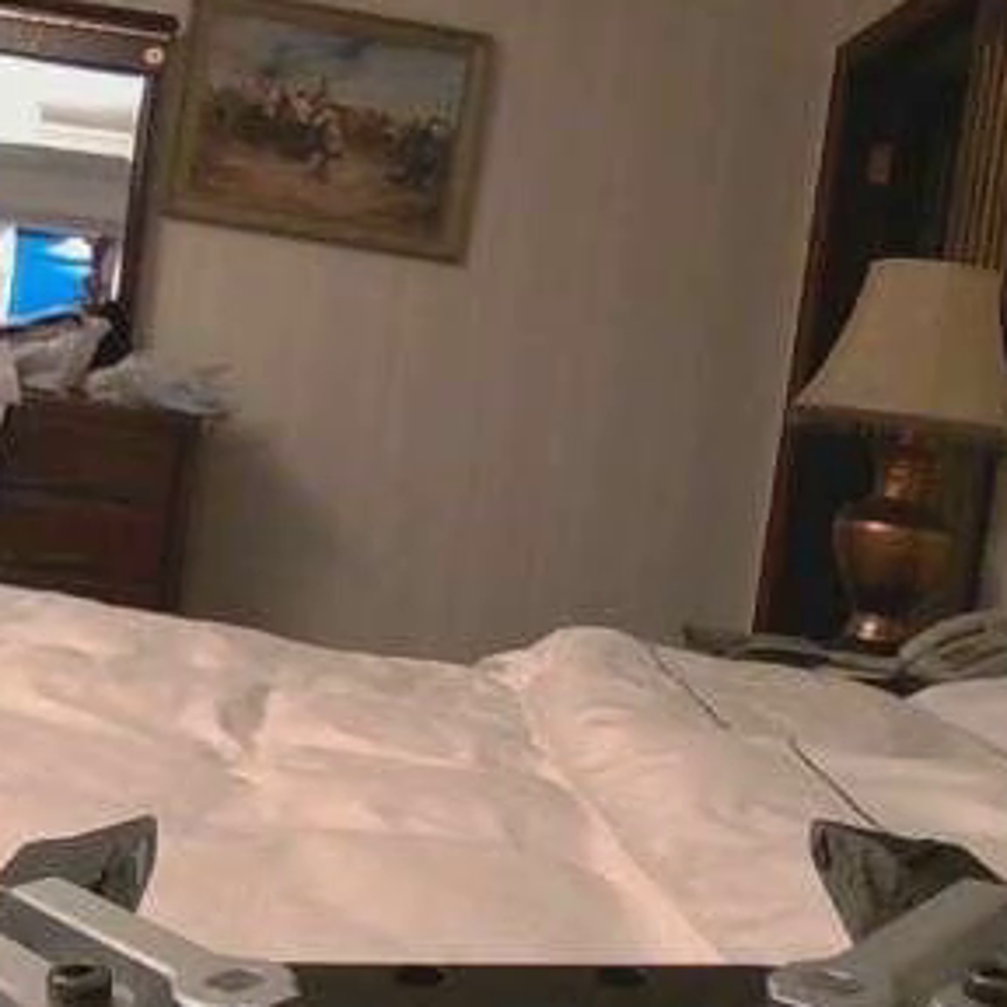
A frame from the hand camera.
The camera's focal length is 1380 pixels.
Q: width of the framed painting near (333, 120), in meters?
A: That'd be about 0.811 meters.
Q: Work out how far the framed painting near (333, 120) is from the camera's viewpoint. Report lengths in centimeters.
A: Estimated at 371.5 centimeters.
